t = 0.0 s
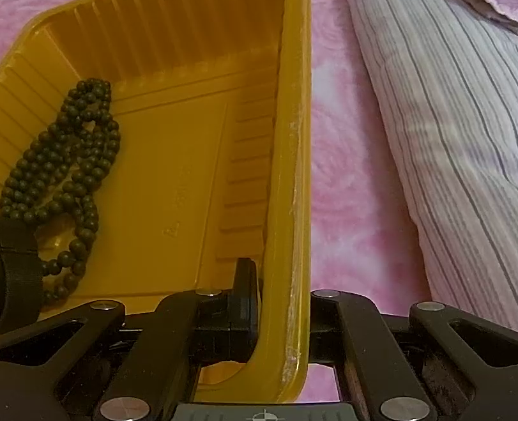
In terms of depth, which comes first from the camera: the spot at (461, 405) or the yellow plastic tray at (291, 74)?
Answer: The spot at (461, 405).
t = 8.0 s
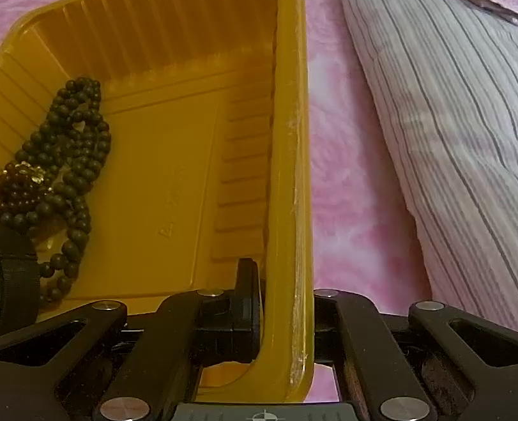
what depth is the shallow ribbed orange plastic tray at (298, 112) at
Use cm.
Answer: Approximately 14.5 centimetres.
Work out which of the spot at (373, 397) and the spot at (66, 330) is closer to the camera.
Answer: The spot at (373, 397).
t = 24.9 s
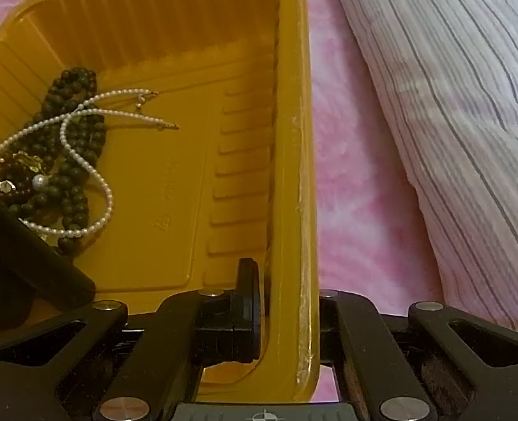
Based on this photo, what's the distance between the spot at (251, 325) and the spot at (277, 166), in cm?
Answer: Approximately 5.1 centimetres.
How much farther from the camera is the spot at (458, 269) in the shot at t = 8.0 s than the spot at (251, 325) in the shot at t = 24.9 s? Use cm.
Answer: 15.5 centimetres.
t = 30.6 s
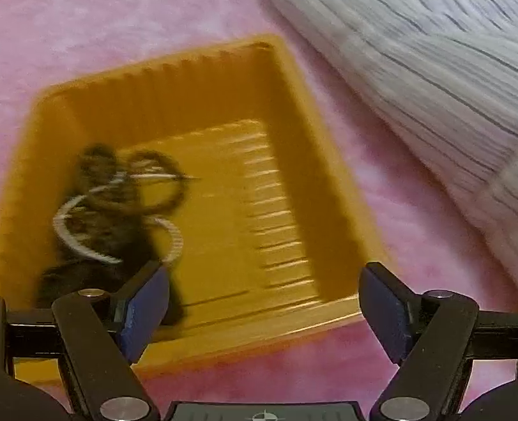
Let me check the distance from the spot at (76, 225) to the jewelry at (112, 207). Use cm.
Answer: Approximately 2.8 centimetres.
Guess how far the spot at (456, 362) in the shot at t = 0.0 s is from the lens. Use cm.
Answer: Approximately 6.7 centimetres.
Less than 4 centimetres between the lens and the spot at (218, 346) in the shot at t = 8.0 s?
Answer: No.
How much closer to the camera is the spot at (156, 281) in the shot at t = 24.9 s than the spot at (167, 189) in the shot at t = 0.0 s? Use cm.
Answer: 4.3 centimetres.
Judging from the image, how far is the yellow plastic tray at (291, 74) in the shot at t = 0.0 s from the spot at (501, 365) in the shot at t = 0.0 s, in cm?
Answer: Approximately 12.1 centimetres.
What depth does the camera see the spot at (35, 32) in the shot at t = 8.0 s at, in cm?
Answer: Approximately 30.1 centimetres.
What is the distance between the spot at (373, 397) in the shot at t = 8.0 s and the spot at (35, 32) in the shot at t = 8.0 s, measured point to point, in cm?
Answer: Approximately 33.4 centimetres.
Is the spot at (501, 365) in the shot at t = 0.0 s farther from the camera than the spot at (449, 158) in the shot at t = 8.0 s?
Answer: No.
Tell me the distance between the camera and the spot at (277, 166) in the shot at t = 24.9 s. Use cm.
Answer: Approximately 12.9 centimetres.
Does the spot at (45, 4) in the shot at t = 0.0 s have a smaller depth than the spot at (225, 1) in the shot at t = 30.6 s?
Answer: Yes.
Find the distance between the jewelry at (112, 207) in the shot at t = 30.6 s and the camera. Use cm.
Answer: Approximately 31.5 centimetres.
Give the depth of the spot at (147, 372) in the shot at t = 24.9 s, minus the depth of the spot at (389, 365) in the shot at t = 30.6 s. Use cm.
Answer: -17.3 centimetres.
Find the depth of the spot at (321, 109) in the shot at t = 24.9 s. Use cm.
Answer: Approximately 36.8 centimetres.
